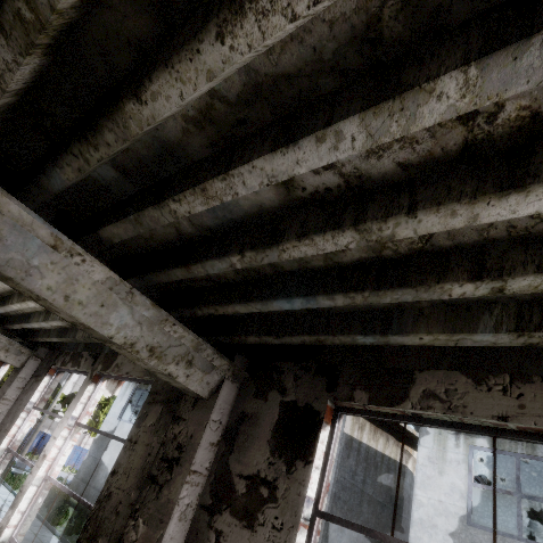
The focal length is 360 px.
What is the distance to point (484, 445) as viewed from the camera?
10954 mm

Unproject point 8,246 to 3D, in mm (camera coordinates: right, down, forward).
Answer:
(-1779, -169, 2324)

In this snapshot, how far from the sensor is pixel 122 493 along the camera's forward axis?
3.76 m

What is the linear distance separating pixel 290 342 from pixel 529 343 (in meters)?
1.66

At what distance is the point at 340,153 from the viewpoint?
1.51 meters

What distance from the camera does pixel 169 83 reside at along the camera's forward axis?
1.47 meters

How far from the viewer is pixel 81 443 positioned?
142ft

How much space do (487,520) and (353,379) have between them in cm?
1847

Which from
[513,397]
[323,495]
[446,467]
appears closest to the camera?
[513,397]

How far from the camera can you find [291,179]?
6.30 ft

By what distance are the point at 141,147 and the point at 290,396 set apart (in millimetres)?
2442

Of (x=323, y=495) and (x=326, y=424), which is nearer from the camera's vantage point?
(x=323, y=495)

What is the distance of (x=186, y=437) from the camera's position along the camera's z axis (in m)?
3.41

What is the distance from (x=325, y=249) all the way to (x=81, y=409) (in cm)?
531

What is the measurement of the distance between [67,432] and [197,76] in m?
5.79

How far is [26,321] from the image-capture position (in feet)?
20.1

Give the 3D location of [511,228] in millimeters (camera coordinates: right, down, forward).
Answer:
(1099, -198, 1782)

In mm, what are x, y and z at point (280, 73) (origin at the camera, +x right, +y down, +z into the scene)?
(30, -797, 1489)

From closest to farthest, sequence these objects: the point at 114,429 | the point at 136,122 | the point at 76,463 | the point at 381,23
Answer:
the point at 381,23
the point at 136,122
the point at 114,429
the point at 76,463

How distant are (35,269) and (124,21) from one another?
175cm

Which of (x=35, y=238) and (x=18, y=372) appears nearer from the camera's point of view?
(x=35, y=238)

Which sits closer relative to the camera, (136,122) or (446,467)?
(136,122)

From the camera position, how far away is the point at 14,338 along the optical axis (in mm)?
7896
